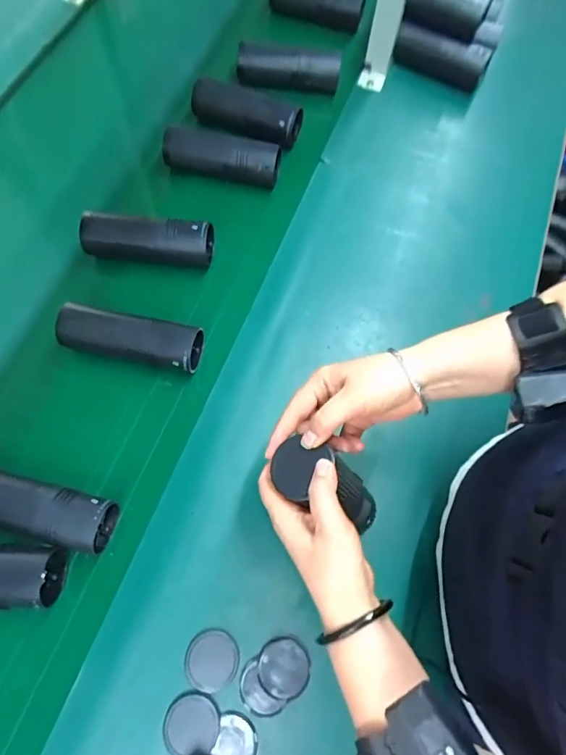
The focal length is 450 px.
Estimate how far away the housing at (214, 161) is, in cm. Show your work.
Opposite edges: (162, 144), (278, 167)
Physical span ≈ 16.9 cm
Apparent span = √((278 - 162)² + (167 - 144)²) = 118 px
Distance = focal length · physical span / apparent span = 450 · 16.9 / 118 = 64.4 cm
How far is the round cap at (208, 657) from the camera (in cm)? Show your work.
Opposite edges: (212, 628), (212, 694)
Physical span ≈ 6.4 cm
Apparent span = 694 - 628 = 66 px
Distance = focal length · physical span / apparent span = 450 · 6.4 / 66 = 43.6 cm
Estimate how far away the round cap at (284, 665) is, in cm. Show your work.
Opposite edges: (285, 636), (285, 702)
Physical span ≈ 6.4 cm
Apparent span = 702 - 636 = 66 px
Distance = focal length · physical span / apparent span = 450 · 6.4 / 66 = 43.6 cm
